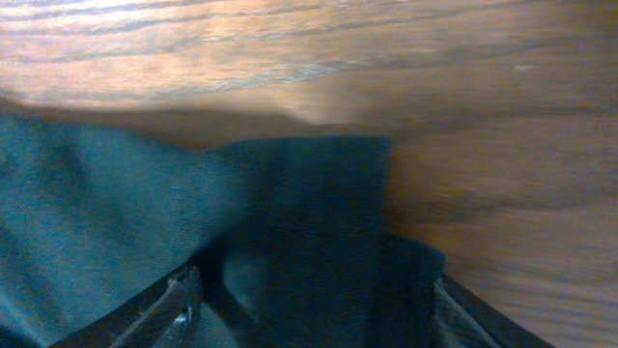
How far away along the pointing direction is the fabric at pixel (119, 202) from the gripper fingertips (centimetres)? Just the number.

3.3

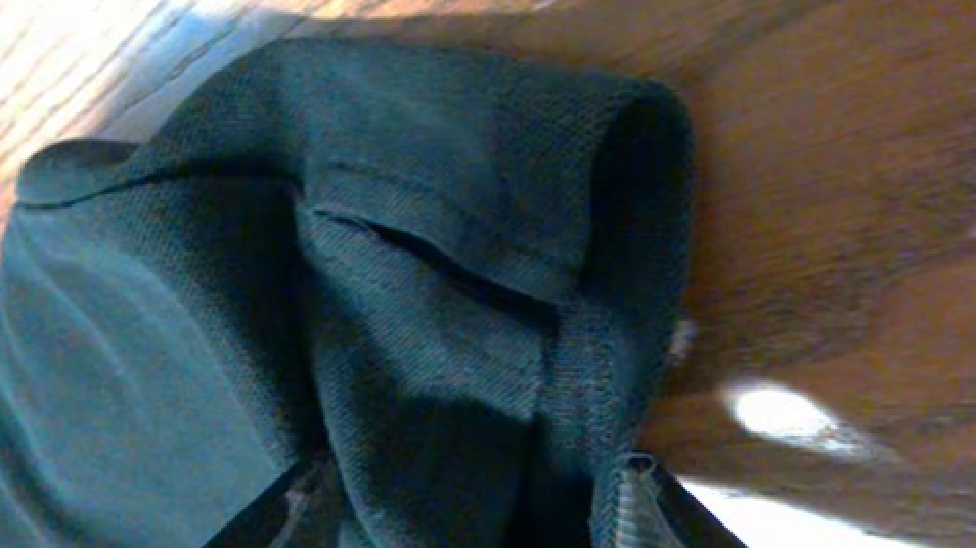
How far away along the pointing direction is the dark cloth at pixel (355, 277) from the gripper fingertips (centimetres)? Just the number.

2.5

